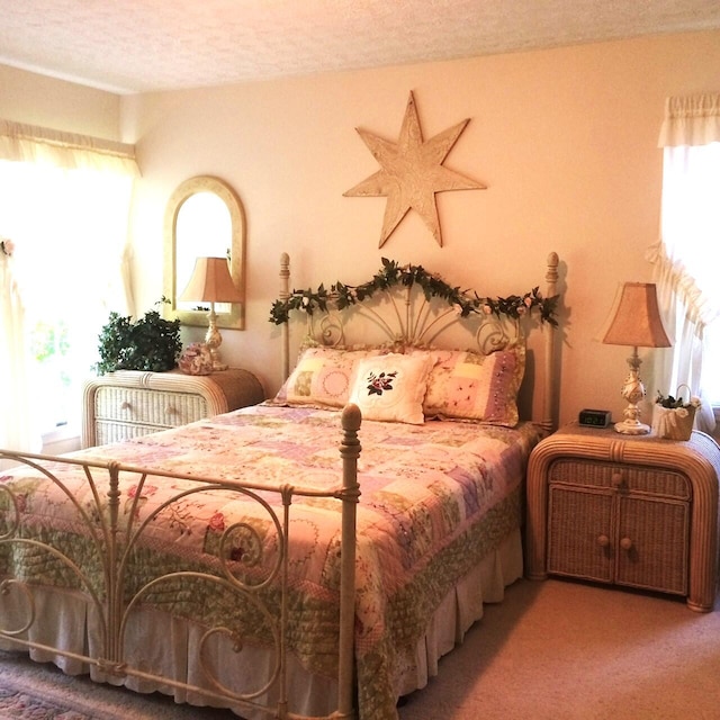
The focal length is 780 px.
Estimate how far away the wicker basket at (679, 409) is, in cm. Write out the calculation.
Endpoints: (682, 383), (682, 441)
Physical size ≈ 23.8 cm
Size in the image = 441 − 383 = 58 px
Distance from the camera = focal length × physical size ÷ size in the image = 780 × 23.8 ÷ 58 = 320.1 cm
